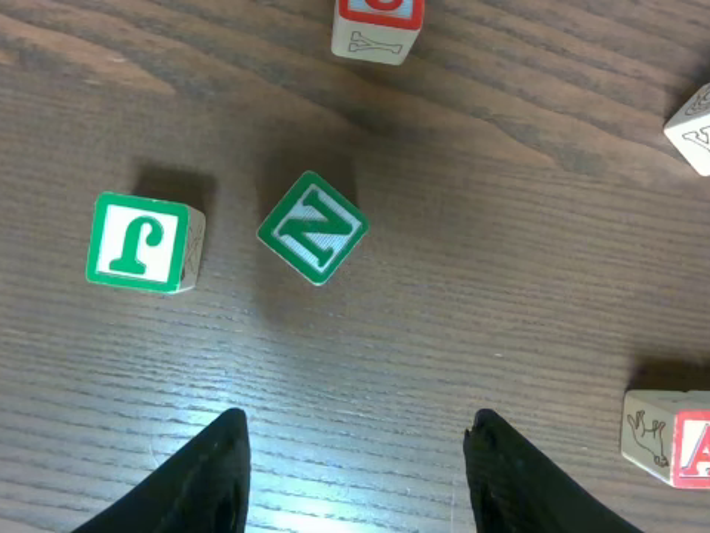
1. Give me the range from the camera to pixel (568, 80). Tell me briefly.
Pixel (568, 80) is at a depth of 8.1 in.
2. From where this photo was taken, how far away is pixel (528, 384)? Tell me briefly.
Along the camera's viewing axis, pixel (528, 384) is 8.1 in out.
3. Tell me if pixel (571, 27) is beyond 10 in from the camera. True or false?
False
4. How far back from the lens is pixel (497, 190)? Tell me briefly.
The photo places pixel (497, 190) at a depth of 8.0 in.
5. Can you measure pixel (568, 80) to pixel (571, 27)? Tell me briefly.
Going straight from pixel (568, 80) to pixel (571, 27) covers 0.9 in.
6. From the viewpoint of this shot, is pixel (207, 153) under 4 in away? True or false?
False
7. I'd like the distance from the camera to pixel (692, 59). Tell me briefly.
From the lens, pixel (692, 59) is about 8.4 in away.
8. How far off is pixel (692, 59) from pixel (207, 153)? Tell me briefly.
The Euclidean distance from pixel (207, 153) to pixel (692, 59) measures 8.5 in.
